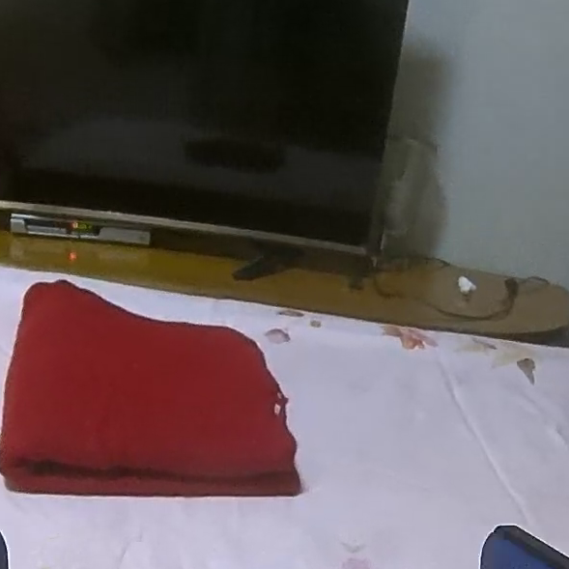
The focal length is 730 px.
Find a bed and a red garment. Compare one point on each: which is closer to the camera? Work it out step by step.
Bed: pixel (536, 424), depth ≈ 70.8 cm
Red garment: pixel (139, 400), depth ≈ 55.9 cm
Compare the depths: 55.9 < 70.8
Closer to the camera: red garment
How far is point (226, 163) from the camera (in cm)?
123.6
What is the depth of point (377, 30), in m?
1.15
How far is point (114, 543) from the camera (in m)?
0.46
